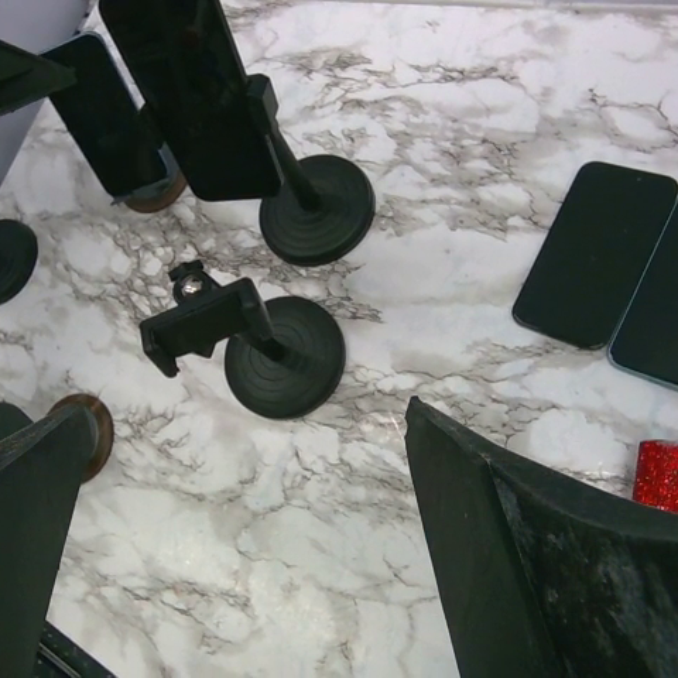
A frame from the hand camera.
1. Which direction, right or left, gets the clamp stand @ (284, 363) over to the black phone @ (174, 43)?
left
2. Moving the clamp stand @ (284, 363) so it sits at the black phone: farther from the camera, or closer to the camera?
closer
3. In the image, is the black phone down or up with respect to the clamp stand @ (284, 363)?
up
